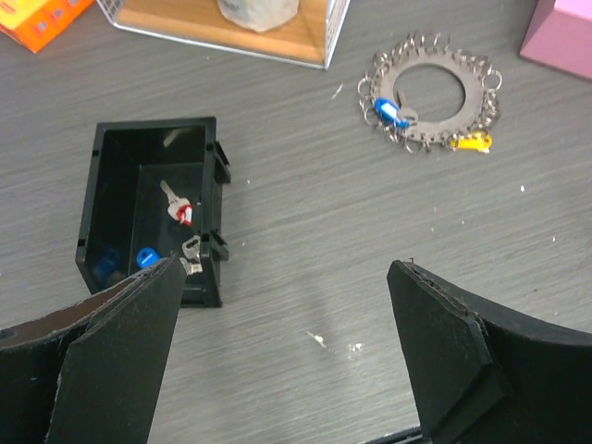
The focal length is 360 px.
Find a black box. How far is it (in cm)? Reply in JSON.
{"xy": [136, 154], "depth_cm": 39.6}
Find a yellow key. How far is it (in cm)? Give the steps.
Pixel: (479, 141)
Edges: (457, 139), (491, 143)
Span in pixels = sqrt((491 - 457)**2 + (143 - 139)**2) = 34 px
True span ~ 3.9 cm
Distance = focal length * true span / span in pixels = 360 * 3.9 / 34 = 41.3 cm
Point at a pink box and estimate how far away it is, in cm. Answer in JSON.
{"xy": [558, 42], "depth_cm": 41.0}
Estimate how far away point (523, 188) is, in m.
0.398
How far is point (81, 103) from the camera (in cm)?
45.5
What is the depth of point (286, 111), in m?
0.439
